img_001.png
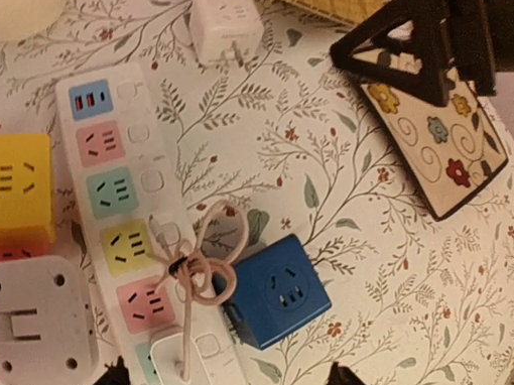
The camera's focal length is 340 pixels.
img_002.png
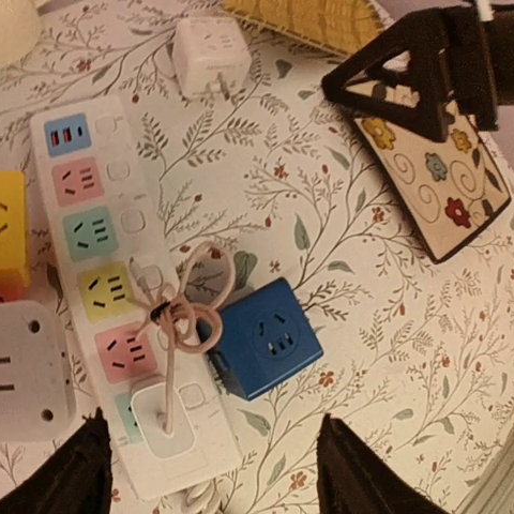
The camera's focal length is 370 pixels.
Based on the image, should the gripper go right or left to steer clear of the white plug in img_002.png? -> right
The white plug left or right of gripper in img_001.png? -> left
